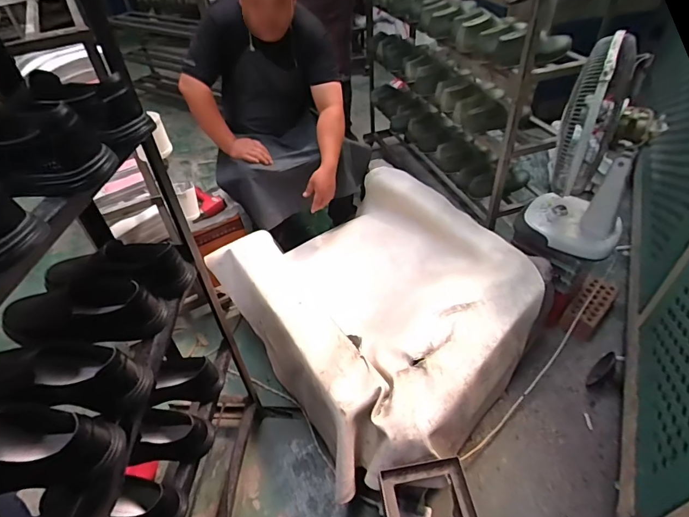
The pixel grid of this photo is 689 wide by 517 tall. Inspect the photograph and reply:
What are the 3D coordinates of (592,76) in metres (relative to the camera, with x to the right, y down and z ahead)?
(0.585, -0.429, 0.981)

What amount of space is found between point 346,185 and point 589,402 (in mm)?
1100

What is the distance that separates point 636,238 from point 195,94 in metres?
1.676

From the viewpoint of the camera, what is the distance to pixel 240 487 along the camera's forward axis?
114.9 cm

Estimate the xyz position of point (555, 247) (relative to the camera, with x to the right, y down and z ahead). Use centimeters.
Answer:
(69.3, -3.6, 136.9)

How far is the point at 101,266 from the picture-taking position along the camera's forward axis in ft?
2.289

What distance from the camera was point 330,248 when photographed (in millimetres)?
1565

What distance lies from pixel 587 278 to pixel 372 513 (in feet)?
3.667

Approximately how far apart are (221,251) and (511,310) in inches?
36.73

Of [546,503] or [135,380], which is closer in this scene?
[135,380]

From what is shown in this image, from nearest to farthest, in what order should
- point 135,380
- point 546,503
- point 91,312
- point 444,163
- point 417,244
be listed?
point 135,380
point 91,312
point 546,503
point 417,244
point 444,163

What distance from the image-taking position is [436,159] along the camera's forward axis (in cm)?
170.4

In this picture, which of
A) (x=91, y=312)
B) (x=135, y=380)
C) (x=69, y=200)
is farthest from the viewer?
(x=91, y=312)

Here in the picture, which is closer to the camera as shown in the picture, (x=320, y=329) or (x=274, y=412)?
(x=320, y=329)

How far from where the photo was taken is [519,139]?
1.317 m

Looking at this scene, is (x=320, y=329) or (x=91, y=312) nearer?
(x=91, y=312)

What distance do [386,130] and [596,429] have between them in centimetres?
168.2

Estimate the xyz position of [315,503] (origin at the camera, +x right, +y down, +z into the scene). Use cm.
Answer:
(-7.9, 67.5, 114.4)

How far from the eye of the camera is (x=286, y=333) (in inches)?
45.40

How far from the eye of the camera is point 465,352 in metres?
1.060

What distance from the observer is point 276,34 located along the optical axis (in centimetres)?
137.1

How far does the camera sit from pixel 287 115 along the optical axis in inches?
60.77

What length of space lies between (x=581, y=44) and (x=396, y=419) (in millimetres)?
1230
